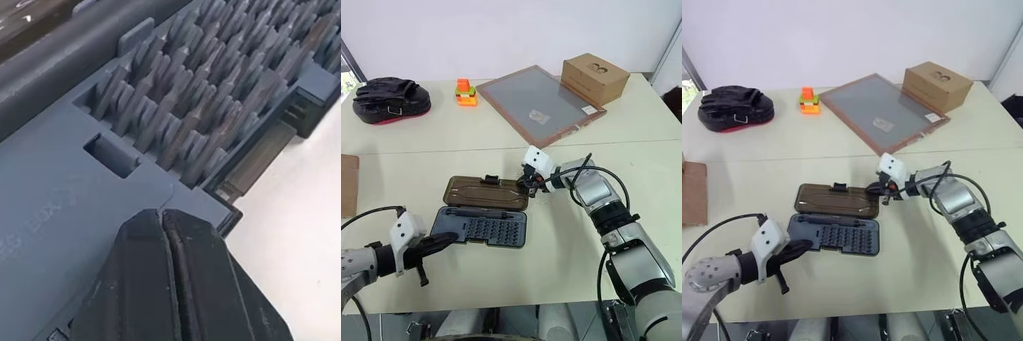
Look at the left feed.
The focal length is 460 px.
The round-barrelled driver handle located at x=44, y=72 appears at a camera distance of 121 millimetres.
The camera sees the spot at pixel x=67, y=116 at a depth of 123 millimetres.
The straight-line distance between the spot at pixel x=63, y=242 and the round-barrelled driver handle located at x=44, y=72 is 49 millimetres.
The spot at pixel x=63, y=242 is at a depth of 101 millimetres.
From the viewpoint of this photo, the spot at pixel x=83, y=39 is 130 millimetres away.
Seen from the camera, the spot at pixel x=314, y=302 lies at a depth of 123 millimetres.
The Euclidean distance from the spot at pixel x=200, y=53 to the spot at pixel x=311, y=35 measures 39 millimetres.
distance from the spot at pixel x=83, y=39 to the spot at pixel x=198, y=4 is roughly 48 millimetres
